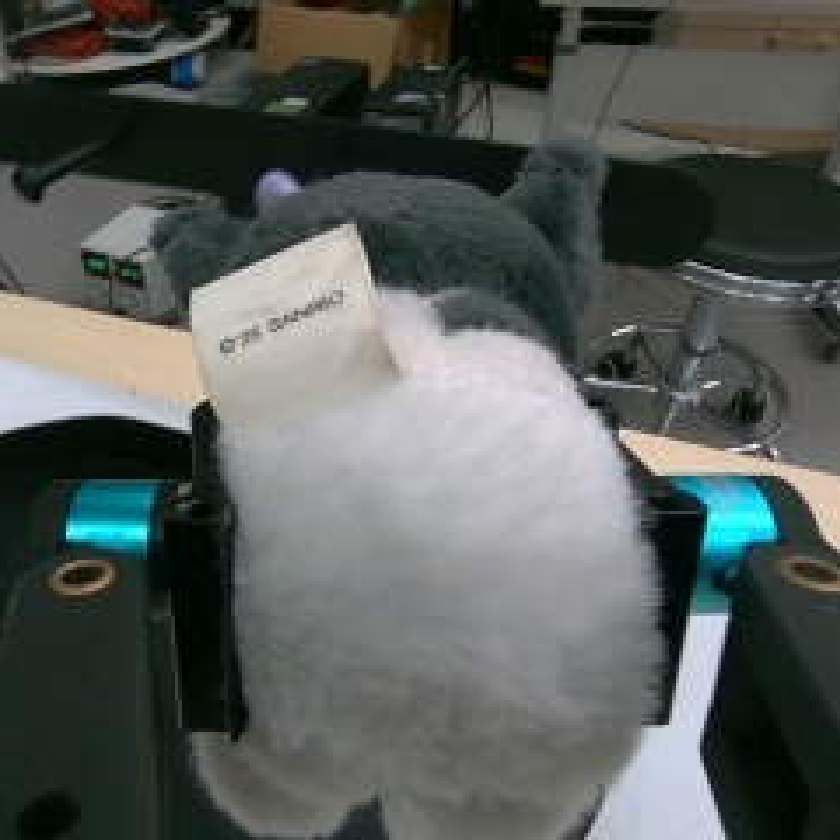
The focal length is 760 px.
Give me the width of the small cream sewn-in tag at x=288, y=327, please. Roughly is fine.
2 cm.
